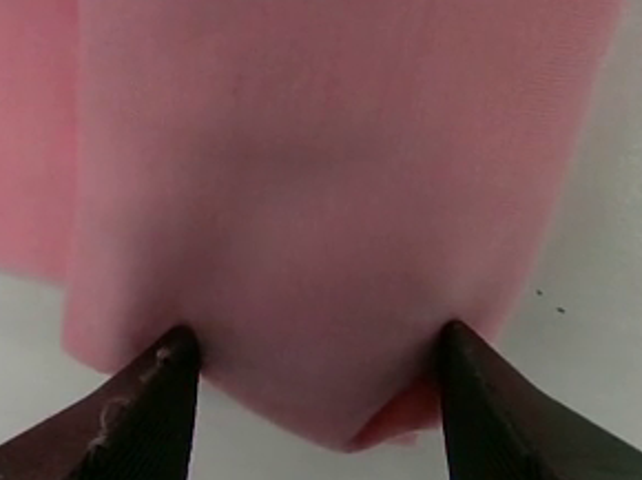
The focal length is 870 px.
- What's the z-distance of the surface at (x=235, y=255) from the camera?
[A] 23.9 in [B] 11.6 in [C] 2.7 in [D] 5.6 in
- D
- What's the z-distance of the surface at (x=111, y=74) from the camera?
[A] 1.7 in [B] 2.5 in [C] 5.3 in [D] 3.7 in
- C
- What's the z-distance of the surface at (x=581, y=43) from the camera?
[A] 5.0 in [B] 2.4 in
- A
- What's the z-distance of the surface at (x=118, y=85) from the camera?
[A] 2.7 in [B] 5.4 in [C] 10.6 in
- B
